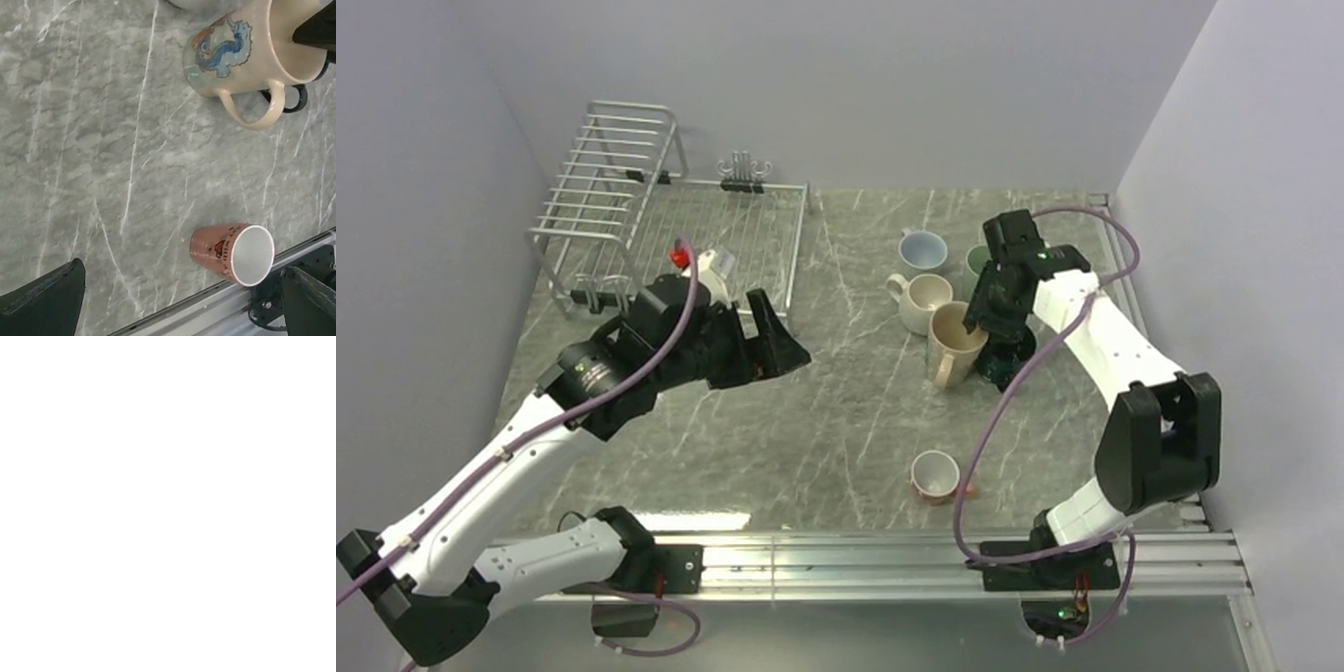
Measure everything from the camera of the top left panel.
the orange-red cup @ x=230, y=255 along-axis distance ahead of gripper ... 6 in.
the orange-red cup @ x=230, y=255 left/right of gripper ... Right.
